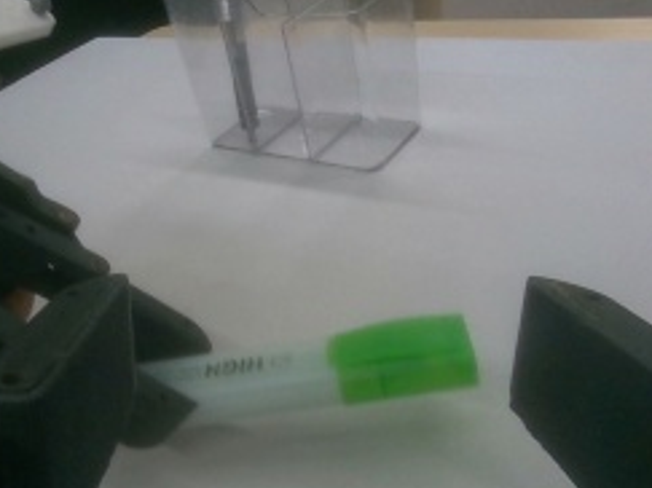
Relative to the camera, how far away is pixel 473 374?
0.577 ft

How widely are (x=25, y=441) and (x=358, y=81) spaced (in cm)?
26.0

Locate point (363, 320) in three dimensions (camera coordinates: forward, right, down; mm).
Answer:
(236, 15, 31)

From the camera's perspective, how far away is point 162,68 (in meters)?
0.534

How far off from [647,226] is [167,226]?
22.9cm

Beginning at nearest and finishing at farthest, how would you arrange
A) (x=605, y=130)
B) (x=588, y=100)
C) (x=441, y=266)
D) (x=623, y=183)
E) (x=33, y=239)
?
(x=33, y=239)
(x=441, y=266)
(x=623, y=183)
(x=605, y=130)
(x=588, y=100)

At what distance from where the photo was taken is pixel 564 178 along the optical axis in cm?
29.2

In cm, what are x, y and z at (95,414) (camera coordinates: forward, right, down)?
(7.5, -3.1, 2.3)

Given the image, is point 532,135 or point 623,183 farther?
point 532,135

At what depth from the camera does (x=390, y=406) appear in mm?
201

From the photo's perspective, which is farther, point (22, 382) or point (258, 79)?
point (258, 79)

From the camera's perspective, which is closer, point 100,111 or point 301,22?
point 301,22

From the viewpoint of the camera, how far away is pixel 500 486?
173mm

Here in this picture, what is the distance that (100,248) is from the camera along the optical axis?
31.1 cm

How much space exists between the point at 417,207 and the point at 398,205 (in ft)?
0.034

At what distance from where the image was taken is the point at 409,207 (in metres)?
0.293

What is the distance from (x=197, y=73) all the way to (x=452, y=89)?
0.163m

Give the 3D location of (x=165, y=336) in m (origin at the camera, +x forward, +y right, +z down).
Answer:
(0.190, -0.054, 0.031)

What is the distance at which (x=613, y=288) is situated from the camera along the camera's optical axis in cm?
23.0

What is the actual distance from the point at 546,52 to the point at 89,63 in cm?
43.7

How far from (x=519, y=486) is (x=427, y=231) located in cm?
12.8

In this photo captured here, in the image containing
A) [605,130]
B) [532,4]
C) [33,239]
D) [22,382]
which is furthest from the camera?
[532,4]

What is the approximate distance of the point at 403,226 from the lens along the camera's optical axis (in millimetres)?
282
